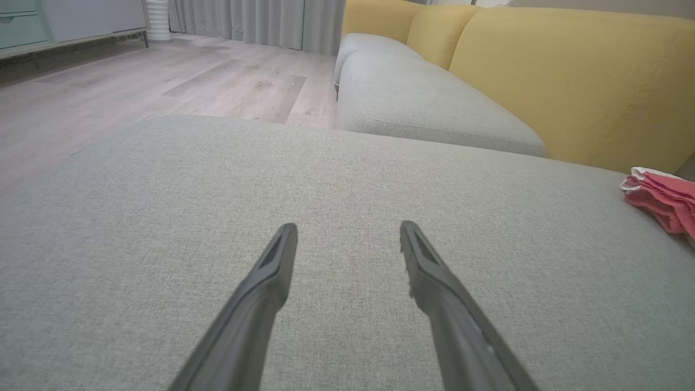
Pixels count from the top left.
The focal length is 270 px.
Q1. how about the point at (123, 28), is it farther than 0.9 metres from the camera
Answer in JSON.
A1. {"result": true}

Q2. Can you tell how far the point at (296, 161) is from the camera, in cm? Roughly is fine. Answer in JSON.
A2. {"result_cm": 34}

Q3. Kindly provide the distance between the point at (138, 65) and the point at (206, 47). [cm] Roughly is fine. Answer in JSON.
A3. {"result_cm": 107}

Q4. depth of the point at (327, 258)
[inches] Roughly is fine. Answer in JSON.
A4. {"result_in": 9}

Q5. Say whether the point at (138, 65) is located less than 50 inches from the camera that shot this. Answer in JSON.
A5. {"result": false}

